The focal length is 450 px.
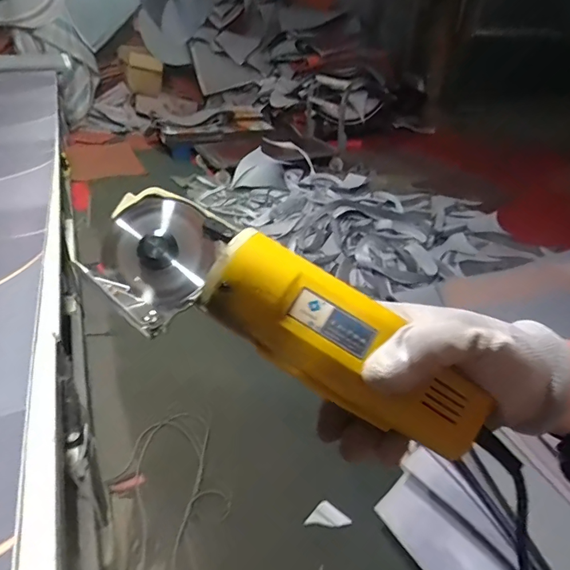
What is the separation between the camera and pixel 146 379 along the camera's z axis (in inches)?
75.84

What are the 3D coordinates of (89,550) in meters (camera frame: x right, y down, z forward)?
(-0.466, 0.633, 1.070)

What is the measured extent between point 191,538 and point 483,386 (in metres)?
1.454

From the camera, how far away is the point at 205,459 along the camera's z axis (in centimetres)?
173.1

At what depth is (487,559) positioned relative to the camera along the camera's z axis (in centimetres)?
116.9

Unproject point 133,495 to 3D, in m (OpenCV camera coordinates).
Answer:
(-0.525, 0.729, 1.554)

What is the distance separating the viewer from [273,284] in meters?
0.248

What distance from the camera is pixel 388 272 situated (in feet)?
9.189

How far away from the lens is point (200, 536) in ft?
4.709

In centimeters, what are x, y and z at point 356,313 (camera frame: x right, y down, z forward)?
(4.0, 1.6, 25.2)

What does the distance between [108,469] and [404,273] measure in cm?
195.0

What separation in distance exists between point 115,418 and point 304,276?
1945 mm

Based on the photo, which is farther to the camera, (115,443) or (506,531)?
(115,443)

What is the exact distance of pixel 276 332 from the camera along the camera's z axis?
0.250m

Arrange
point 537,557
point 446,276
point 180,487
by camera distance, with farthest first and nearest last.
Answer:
point 446,276 → point 180,487 → point 537,557

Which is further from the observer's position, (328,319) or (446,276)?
(446,276)

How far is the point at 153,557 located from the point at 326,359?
143.4cm

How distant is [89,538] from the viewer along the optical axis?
1.094 m

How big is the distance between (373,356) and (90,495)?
1197mm

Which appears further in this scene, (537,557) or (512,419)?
(537,557)

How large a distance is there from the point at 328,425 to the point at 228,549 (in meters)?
1.396

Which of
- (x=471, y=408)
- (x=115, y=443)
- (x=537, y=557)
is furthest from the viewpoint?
(x=115, y=443)

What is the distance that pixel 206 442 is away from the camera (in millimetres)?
1765
